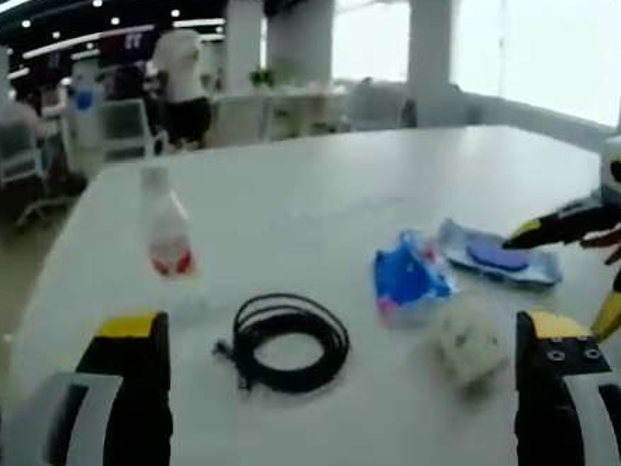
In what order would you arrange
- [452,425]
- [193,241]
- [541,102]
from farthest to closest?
[541,102] → [193,241] → [452,425]

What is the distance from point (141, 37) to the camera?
210.3cm

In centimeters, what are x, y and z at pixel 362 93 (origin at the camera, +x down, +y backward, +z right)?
(-128.0, -251.1, 47.0)

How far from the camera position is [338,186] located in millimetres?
667

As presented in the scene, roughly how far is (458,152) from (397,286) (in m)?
0.808

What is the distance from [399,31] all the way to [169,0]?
174.45 inches

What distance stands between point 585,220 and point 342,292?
0.289 meters

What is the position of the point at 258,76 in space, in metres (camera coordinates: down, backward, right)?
(-1.838, -3.189, -0.663)

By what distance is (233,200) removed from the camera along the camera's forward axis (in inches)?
23.56

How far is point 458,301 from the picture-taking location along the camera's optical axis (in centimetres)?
24.7

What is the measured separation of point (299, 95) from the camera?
2980 millimetres

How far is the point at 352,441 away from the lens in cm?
19.8

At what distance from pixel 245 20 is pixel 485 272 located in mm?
5929

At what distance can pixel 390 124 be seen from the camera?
2460mm

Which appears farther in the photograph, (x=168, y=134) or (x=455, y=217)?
(x=168, y=134)

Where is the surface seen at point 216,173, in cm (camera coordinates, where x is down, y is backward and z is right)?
(-14.9, -75.0, -25.1)

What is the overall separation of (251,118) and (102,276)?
1452 mm

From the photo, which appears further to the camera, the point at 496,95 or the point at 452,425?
the point at 496,95

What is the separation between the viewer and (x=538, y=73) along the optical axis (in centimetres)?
160.2

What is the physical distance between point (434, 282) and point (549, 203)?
0.523 meters

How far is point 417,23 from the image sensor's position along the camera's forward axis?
247.6 cm

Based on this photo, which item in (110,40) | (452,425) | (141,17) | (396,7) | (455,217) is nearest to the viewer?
(452,425)

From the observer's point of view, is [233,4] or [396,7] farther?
[233,4]
